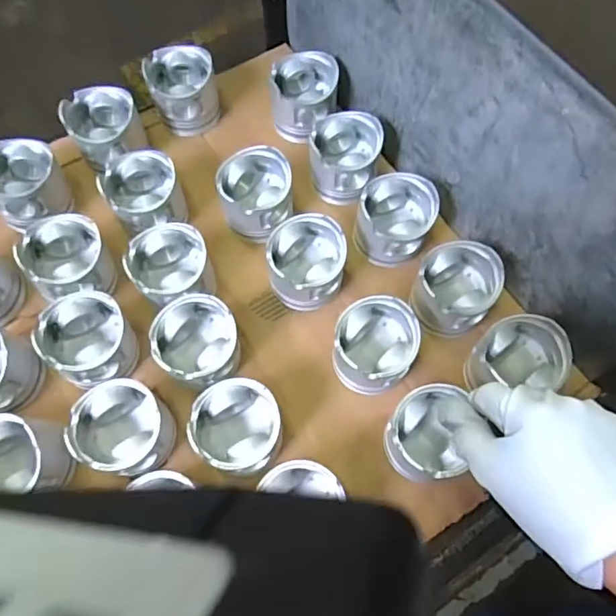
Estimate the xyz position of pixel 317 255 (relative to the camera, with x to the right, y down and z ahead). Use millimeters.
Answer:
(12, -66, 664)

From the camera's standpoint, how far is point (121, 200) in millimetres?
697

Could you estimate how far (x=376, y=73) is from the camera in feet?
2.238

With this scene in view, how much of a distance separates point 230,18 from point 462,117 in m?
0.975

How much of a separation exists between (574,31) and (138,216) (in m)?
1.542

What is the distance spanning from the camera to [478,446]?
0.342 meters

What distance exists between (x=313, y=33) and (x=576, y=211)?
1.524 feet

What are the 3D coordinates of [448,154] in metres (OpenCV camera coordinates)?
(0.170, -0.186, 0.642)

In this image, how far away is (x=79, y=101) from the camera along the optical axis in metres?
0.705

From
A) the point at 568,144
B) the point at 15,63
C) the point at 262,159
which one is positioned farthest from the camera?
the point at 15,63

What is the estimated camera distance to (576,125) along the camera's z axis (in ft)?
1.541

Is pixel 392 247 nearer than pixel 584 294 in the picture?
No

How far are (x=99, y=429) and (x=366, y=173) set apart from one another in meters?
0.448

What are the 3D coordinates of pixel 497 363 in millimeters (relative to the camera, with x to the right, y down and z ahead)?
(220, 64, 616)

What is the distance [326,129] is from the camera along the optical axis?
69.2cm

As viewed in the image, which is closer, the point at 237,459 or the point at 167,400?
the point at 237,459

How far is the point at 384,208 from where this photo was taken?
67.8 centimetres

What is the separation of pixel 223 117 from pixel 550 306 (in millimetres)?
527

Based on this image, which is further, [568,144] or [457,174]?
[457,174]

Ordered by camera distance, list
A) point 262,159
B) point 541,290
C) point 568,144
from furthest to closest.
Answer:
1. point 262,159
2. point 541,290
3. point 568,144

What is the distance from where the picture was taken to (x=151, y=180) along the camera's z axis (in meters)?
0.692

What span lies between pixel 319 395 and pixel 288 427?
0.174 ft

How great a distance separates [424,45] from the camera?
22.67 inches
